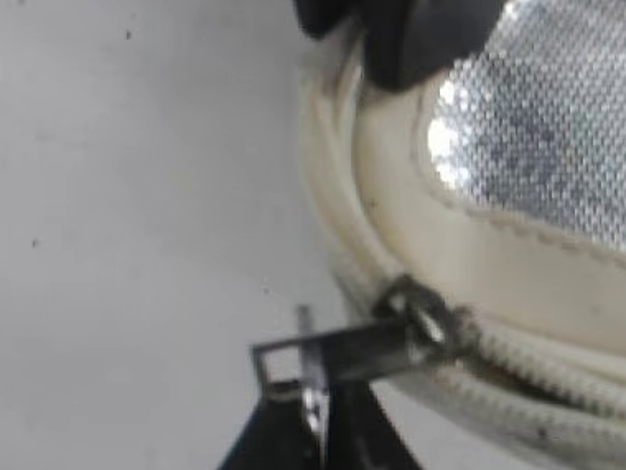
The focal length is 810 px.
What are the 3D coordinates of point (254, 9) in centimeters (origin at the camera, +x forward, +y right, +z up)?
(25.2, -1.8, 7.1)

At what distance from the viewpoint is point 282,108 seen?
0.246 meters

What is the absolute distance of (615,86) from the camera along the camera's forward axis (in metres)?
0.102

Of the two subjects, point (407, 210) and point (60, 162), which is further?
point (60, 162)

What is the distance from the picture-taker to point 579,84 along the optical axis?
10.2cm

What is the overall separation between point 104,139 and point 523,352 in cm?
17.9

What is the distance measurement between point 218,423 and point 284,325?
1.29 inches

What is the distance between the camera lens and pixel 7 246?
0.238 meters

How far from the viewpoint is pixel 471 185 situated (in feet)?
0.325

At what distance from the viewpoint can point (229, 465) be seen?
0.092 meters

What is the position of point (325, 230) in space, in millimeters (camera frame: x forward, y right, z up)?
(101, 2, 1)

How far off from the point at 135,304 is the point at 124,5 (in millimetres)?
94

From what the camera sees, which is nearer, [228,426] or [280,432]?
[280,432]

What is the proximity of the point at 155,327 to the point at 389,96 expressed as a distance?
0.151 metres

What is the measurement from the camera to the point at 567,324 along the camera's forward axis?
3.72 inches

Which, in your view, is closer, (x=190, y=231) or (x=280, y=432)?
(x=280, y=432)

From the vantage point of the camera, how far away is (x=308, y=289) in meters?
0.235

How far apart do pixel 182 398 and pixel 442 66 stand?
0.155 m

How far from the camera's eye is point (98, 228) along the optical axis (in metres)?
0.239

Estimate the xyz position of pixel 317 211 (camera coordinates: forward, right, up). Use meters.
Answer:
(0.101, 0.001, 0.003)
